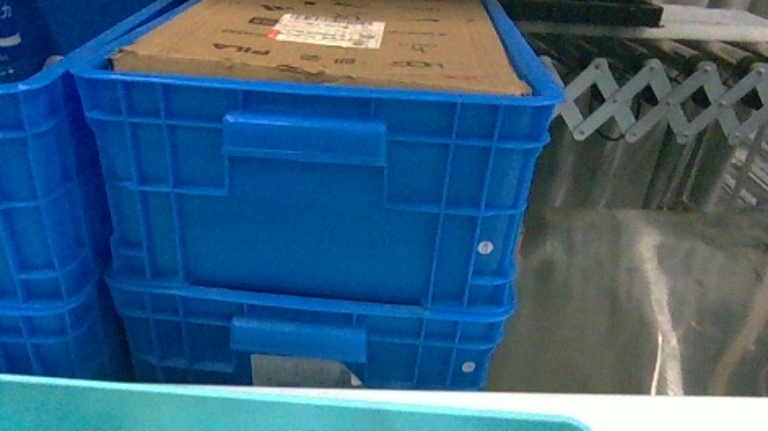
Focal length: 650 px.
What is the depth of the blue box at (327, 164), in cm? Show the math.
Actual size ≈ 29.2 cm
Endpoints: (105, 176), (537, 153)
Size in pixels = sqrt((537 - 105)^2 + (176 - 153)^2) = 433 px
Depth = focal length * actual size / size in pixels = 650 * 29.2 / 433 = 43.8 cm
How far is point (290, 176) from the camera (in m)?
0.437
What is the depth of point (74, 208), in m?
0.463
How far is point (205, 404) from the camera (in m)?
0.323
